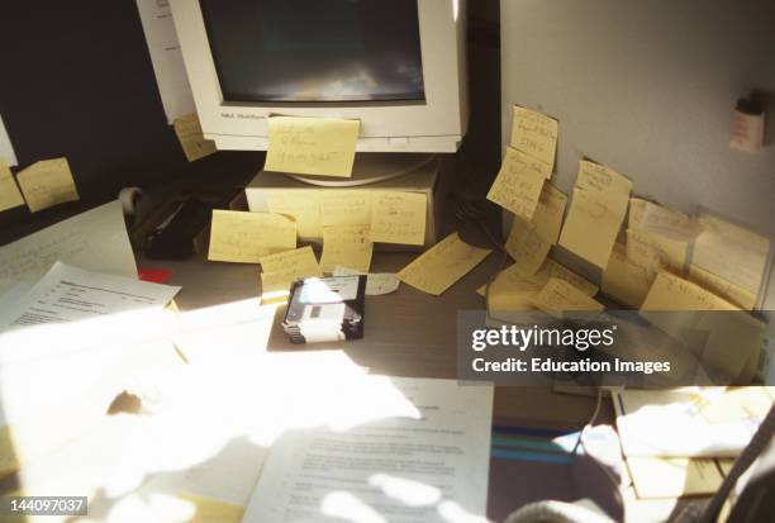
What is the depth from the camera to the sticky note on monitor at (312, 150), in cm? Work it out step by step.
Edges: (267, 142), (356, 148)
Physical span across the view ~ 14.5 cm
Span in pixels = sqrt((356 - 267)**2 + (148 - 142)**2) = 89 px
Focal length ~ 670 px
Distance from the camera = focal length * physical span / span in pixels = 670 * 14.5 / 89 = 109.2 cm
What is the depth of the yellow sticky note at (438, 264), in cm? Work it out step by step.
Edges: (397, 274), (490, 250)
Physical span across the view ~ 15.8 cm
Span in pixels = sqrt((490 - 397)**2 + (274 - 250)**2) = 96 px
Distance from the camera = focal length * physical span / span in pixels = 670 * 15.8 / 96 = 110.3 cm
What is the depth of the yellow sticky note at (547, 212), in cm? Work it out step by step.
Edges: (549, 180), (553, 244)
Physical span across the view ~ 9.6 cm
Span in pixels = sqrt((553 - 549)**2 + (244 - 180)**2) = 64 px
Distance from the camera = focal length * physical span / span in pixels = 670 * 9.6 / 64 = 100.5 cm
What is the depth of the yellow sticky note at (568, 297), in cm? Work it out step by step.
Edges: (534, 305), (603, 305)
Physical span across the view ~ 9.9 cm
Span in pixels = 603 - 534 = 69 px
Distance from the camera = focal length * physical span / span in pixels = 670 * 9.9 / 69 = 96.1 cm
